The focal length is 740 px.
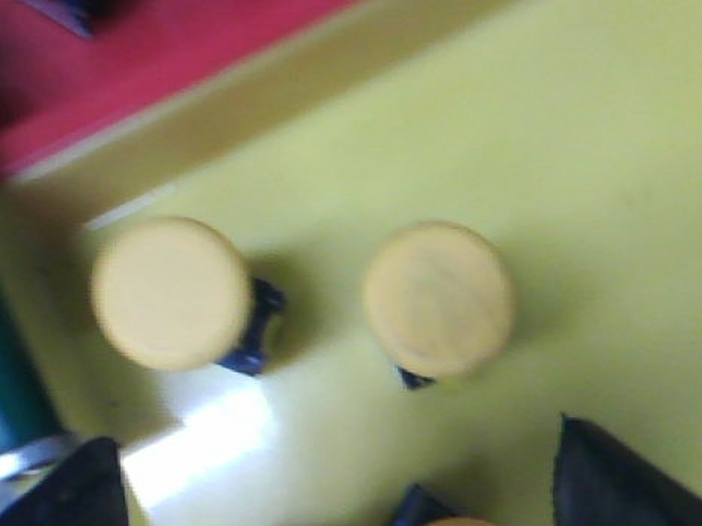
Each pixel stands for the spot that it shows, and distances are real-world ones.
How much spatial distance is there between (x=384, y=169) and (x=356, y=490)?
11.1cm

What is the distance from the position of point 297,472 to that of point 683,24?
207 mm

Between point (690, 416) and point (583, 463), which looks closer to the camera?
point (583, 463)

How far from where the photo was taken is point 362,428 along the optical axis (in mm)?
250

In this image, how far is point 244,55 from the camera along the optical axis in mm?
237

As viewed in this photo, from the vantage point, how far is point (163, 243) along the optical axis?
0.181 m

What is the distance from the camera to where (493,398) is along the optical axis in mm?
251

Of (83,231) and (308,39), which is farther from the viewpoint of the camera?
(83,231)

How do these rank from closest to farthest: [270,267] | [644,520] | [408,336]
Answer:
[644,520], [408,336], [270,267]

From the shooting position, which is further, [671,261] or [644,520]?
[671,261]

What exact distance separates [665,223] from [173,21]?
7.38 inches

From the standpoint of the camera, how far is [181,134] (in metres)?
0.251

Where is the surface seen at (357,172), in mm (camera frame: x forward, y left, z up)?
(265, -2, 32)

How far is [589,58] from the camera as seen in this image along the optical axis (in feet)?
0.883

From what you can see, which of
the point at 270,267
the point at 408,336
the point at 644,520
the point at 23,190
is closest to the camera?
the point at 644,520

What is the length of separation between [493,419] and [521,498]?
0.087 ft

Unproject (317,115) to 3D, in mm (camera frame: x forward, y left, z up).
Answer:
(267, 12, 53)

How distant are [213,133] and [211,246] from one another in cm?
8.7

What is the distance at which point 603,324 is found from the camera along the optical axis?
25.4cm

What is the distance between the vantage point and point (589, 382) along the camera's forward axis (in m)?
0.251

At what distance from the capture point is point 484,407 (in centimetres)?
25.0

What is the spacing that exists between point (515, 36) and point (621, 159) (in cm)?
5.7

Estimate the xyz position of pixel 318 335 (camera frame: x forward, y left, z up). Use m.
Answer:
(0.255, 0.011, -0.025)
